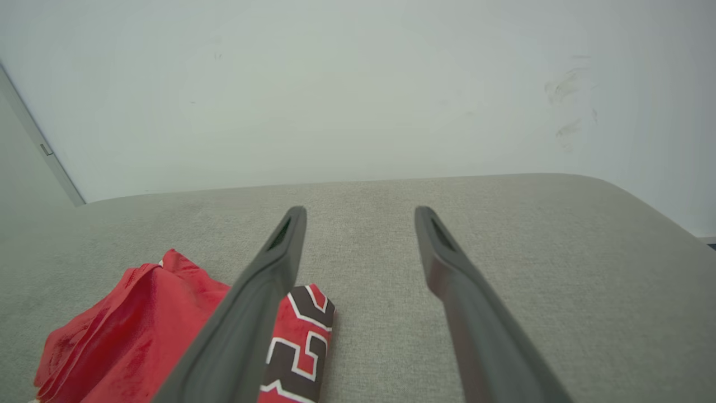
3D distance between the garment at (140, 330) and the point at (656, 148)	0.929 metres
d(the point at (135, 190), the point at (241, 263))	0.760 metres
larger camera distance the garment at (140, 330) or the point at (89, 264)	the point at (89, 264)
